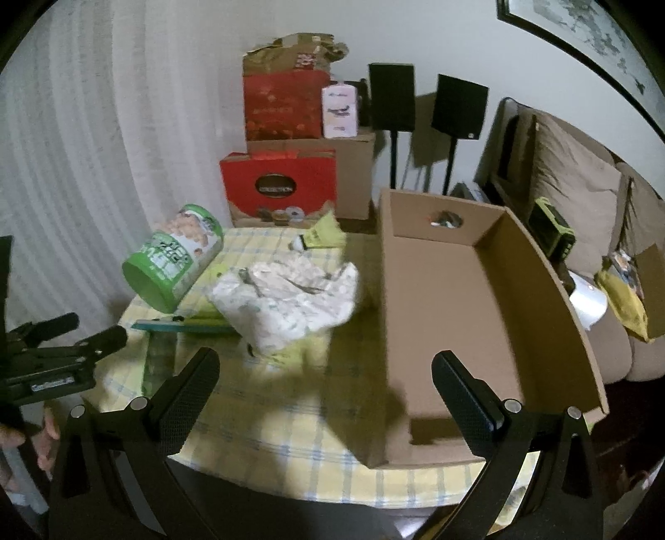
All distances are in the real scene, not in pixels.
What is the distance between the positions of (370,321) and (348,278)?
2.41 inches

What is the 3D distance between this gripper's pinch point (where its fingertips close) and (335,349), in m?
0.160

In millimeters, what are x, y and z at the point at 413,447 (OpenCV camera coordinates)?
(54, 105, 125)

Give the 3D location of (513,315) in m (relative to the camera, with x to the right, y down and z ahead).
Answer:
(0.272, 0.057, 0.294)

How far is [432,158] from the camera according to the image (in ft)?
3.110

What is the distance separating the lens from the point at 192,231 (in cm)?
32.7

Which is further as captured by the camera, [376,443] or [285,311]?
[285,311]

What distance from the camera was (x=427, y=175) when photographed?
3.303 ft

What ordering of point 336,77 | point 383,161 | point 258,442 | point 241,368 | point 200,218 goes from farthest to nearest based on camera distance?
1. point 383,161
2. point 336,77
3. point 200,218
4. point 241,368
5. point 258,442

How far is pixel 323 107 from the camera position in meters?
0.608

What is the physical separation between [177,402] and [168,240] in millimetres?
300

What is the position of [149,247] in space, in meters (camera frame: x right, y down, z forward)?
(-0.233, -0.038, 0.280)

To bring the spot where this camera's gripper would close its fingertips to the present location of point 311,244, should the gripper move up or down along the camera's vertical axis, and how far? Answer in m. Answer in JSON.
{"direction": "up", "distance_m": 0.086}

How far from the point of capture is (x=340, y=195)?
2.443 feet

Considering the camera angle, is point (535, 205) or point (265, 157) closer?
point (535, 205)

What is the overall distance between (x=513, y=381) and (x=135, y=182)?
64.0 centimetres

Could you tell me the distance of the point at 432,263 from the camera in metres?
0.378

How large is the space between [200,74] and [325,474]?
683 mm

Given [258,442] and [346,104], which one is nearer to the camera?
[258,442]

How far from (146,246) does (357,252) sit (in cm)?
31.7

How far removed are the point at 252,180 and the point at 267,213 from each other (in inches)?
4.33

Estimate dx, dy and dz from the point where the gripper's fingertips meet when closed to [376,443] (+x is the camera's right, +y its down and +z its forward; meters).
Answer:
(0.039, 0.095, 0.039)

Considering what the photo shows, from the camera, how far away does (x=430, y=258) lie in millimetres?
387

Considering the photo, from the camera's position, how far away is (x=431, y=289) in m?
0.339

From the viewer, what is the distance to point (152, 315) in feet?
1.055

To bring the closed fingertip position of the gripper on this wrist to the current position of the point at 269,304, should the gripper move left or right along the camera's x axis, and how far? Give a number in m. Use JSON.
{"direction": "left", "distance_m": 0.050}

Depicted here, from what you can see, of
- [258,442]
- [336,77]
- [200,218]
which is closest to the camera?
[258,442]
